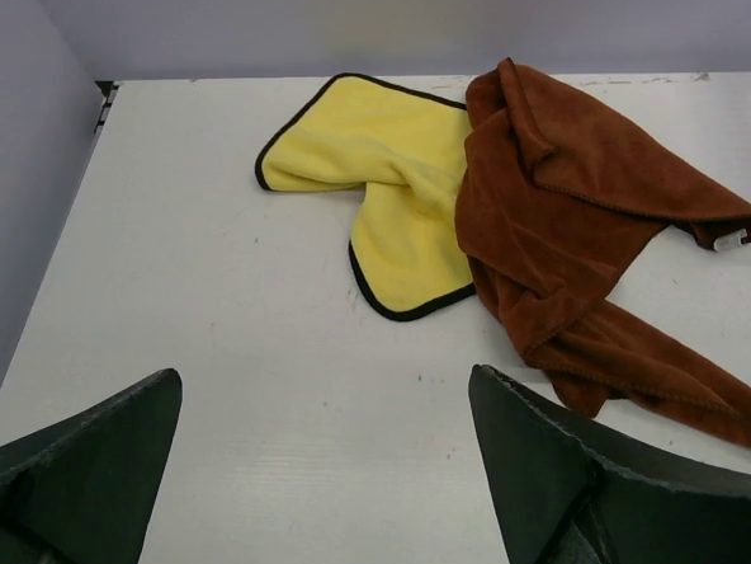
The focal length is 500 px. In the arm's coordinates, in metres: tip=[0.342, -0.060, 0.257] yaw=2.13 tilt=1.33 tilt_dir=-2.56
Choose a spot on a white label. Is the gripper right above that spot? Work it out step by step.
White label: at (732, 240)
Spot straight below the gripper: (370, 480)
Offset right in the picture ~ 0.303 m
Offset up in the picture ~ 0.176 m
Picture right, in the arm's axes = (cos(yaw), sin(yaw)) = (cos(2.13), sin(2.13)) = (-0.531, 0.848)
Picture up, in the arm's axes = (-sin(yaw), cos(yaw)) = (-0.848, -0.531)
Move = offset right * picture right + offset up * picture up = 0.303 * (-0.531, 0.848) + 0.176 * (-0.848, -0.531) = (-0.310, 0.163) m
Goal = tip + move = (0.342, -0.060) + (-0.310, 0.163) = (0.032, 0.103) m
Distance to move = sqrt((-0.310)**2 + 0.163**2) = 0.350 m
Lined up (within 0.02 m)? 0.350 >= 0.02, so no
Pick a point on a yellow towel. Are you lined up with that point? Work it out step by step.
Yellow towel: at (391, 139)
Spot straight below the gripper: (370, 480)
Offset right in the picture ~ 0.029 m
Offset up in the picture ~ 0.325 m
Picture right, in the arm's axes = (cos(yaw), sin(yaw)) = (cos(2.13), sin(2.13)) = (-0.531, 0.848)
Picture up, in the arm's axes = (-sin(yaw), cos(yaw)) = (-0.848, -0.531)
Move = offset right * picture right + offset up * picture up = 0.029 * (-0.531, 0.848) + 0.325 * (-0.848, -0.531) = (-0.291, -0.148) m
Goal = tip + move = (0.342, -0.060) + (-0.291, -0.148) = (0.051, -0.208) m
Distance to move = sqrt((-0.291)**2 + (-0.148)**2) = 0.326 m
Lined up (within 0.02 m)? 0.326 >= 0.02, so no
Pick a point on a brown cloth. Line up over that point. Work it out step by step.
Brown cloth: at (568, 189)
Spot straight below the gripper: (370, 480)
Offset right in the picture ~ 0.189 m
Offset up in the picture ~ 0.247 m
Picture right, in the arm's axes = (cos(yaw), sin(yaw)) = (cos(2.13), sin(2.13)) = (-0.531, 0.848)
Picture up, in the arm's axes = (-sin(yaw), cos(yaw)) = (-0.848, -0.531)
Move = offset right * picture right + offset up * picture up = 0.189 * (-0.531, 0.848) + 0.247 * (-0.848, -0.531) = (-0.310, 0.029) m
Goal = tip + move = (0.342, -0.060) + (-0.310, 0.029) = (0.032, -0.031) m
Distance to move = sqrt((-0.310)**2 + 0.029**2) = 0.311 m
Lined up already (within 0.02 m)? 0.311 >= 0.02, so no
